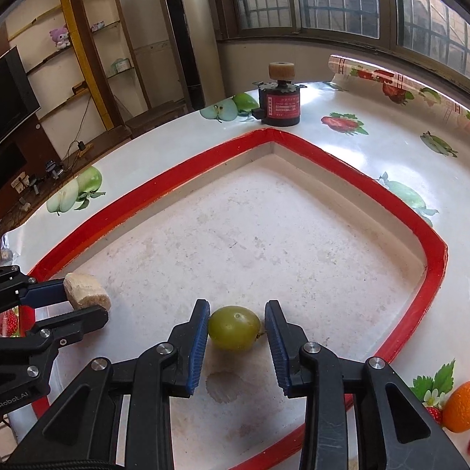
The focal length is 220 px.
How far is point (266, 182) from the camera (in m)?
0.195
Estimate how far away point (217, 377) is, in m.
0.111
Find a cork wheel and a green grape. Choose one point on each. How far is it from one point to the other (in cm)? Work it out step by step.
Cork wheel: at (282, 72), depth: about 20.6 cm
Green grape: at (234, 333), depth: about 10.3 cm
Difference across the image: about 26.6 cm
Depth difference = 20.6 - 10.3 = 10.3 cm
Total distance = sqrt(difference across the image^2 + depth difference^2) = sqrt(26.6^2 + 10.3^2) = 28.5 cm
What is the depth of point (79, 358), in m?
0.121
